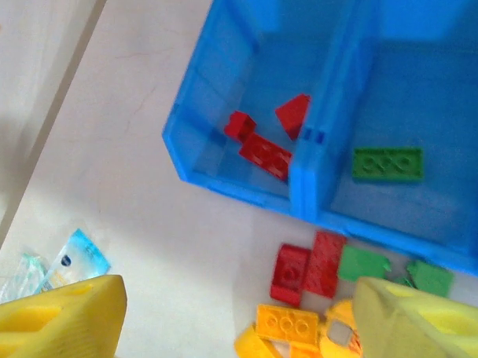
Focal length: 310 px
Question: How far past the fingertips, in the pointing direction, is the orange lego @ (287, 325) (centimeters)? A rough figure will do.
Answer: 15 cm

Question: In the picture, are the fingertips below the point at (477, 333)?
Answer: No

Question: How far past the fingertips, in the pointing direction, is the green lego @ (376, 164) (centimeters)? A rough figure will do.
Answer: 22 cm

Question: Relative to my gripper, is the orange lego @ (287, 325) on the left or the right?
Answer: Right

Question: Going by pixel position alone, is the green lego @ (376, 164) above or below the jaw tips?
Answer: Above

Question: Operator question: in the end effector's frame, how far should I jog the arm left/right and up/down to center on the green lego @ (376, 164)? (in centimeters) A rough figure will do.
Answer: Right: 14 cm, down: 5 cm

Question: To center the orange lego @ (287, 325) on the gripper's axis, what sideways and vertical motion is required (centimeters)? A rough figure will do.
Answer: Right: 5 cm, down: 20 cm

